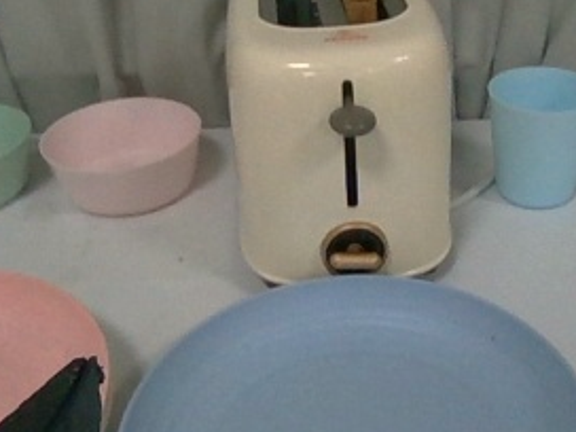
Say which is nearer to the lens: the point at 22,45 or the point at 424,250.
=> The point at 424,250
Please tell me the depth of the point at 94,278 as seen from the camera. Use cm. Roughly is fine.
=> Approximately 56 cm
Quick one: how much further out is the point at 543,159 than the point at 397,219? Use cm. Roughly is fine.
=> Approximately 8 cm
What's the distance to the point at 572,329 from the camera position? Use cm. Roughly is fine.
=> Approximately 48 cm
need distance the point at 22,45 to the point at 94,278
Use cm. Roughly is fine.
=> Approximately 23 cm
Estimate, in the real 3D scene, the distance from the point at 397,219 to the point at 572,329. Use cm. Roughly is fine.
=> Approximately 12 cm
